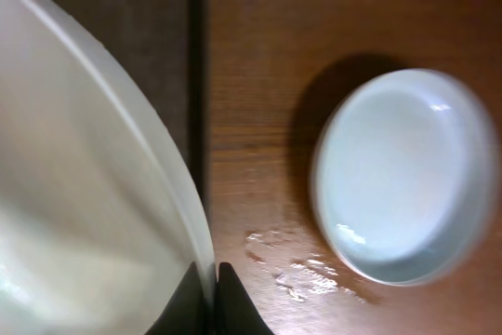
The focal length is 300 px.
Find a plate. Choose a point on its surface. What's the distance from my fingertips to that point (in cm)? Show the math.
Where the fingertips would meet: pixel (209, 277), depth ≈ 9.5 cm
Plate: pixel (405, 177), depth ≈ 28.2 cm
Forward = object depth − fingertip depth = 28.2 − 9.5 = 18.7 cm
Right of the fingertips ≈ 18.4 cm
Down from the fingertips ≈ -2.5 cm
Straight-line distance = √(forward² + right² + down²) = √(18.7² + 18.4² + (-2.5)²) = 26.4 cm
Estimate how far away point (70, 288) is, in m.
0.128
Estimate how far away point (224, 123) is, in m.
0.245
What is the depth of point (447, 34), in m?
0.295
